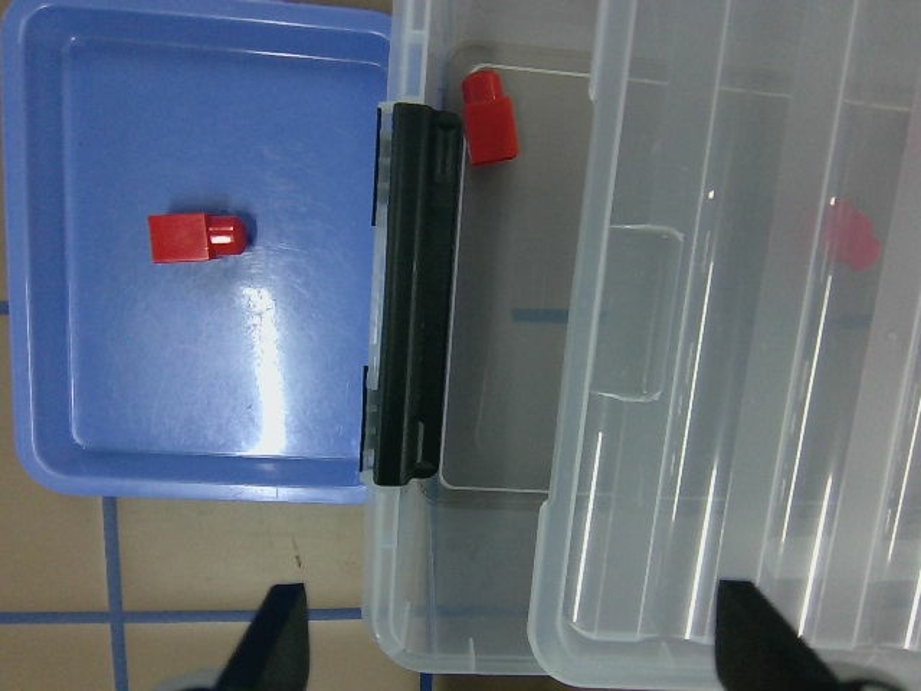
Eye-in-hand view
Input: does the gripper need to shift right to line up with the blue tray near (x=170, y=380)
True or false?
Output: False.
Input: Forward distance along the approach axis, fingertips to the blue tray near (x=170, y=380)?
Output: 320 mm.
